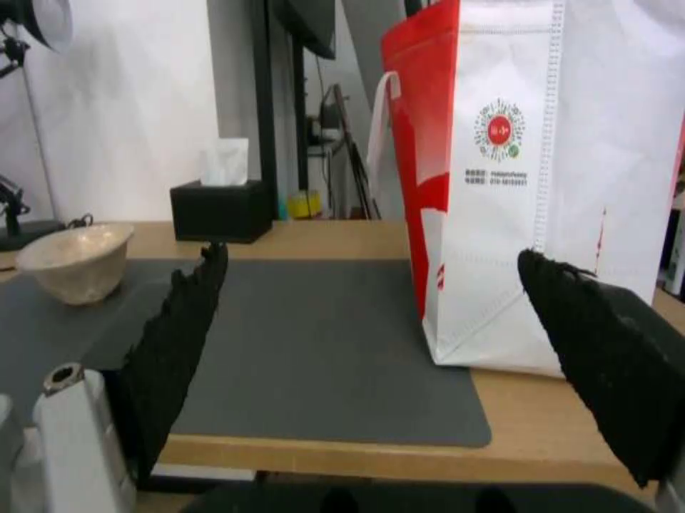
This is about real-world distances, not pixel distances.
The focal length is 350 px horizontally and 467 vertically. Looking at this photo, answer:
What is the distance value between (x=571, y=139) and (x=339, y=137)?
246.2 centimetres

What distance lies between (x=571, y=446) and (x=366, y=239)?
0.53 metres

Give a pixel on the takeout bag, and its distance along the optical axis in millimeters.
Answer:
[535, 184], 338 millimeters

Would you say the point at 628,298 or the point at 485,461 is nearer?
the point at 628,298

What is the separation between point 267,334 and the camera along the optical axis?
47.8cm

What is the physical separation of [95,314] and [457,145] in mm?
554

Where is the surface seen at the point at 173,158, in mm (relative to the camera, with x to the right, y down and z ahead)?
(-466, -203, 958)

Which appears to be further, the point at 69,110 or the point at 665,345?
the point at 69,110

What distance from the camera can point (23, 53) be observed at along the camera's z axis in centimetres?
77.2

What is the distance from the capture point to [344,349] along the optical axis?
17.46 inches

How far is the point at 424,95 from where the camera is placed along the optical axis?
37.3 centimetres

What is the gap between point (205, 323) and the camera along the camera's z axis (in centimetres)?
10.4

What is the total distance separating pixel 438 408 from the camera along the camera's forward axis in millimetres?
357

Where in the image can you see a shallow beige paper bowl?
(76, 259)

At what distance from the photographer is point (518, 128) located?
33.7 centimetres

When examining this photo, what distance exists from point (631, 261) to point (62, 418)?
1.407 ft

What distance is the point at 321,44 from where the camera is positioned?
130.1 cm

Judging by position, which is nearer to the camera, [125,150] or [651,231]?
[651,231]

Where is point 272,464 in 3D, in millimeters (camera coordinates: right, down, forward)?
(-66, 151, 334)
